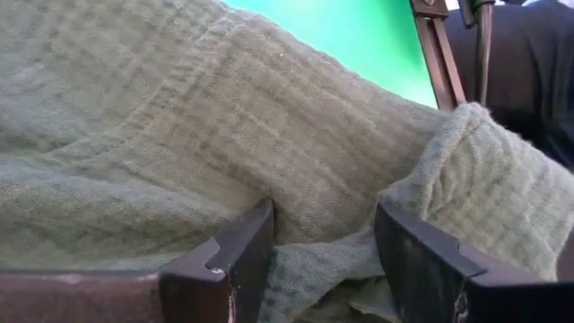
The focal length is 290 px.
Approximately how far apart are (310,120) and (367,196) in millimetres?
37

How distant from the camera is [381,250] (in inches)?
3.81

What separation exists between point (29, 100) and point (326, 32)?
0.414ft

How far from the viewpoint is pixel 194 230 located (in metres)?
0.100

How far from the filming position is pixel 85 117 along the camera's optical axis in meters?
0.107

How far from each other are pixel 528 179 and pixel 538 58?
1.649ft

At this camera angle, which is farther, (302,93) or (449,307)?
(302,93)

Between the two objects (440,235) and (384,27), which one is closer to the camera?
(440,235)

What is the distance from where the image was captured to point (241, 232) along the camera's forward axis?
0.077m

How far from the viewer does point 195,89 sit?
0.108 m

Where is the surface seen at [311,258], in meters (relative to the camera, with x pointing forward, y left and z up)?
(0.101, -0.008, -0.033)

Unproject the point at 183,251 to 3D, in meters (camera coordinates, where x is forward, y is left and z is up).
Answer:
(0.100, 0.037, -0.030)

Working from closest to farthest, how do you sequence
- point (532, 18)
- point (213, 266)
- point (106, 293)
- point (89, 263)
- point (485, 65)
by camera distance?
point (106, 293), point (213, 266), point (89, 263), point (485, 65), point (532, 18)

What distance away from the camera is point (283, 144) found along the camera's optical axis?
109mm

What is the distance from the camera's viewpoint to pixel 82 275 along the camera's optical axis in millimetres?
35

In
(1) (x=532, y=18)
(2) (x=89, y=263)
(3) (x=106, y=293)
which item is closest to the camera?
(3) (x=106, y=293)

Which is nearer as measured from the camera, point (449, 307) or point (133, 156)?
point (449, 307)

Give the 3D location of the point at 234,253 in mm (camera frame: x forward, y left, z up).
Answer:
(65, 12, -20)

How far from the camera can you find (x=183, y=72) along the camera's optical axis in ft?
0.359

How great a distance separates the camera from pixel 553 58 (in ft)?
1.532

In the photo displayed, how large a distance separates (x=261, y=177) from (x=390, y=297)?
0.061m

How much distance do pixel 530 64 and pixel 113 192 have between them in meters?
0.608
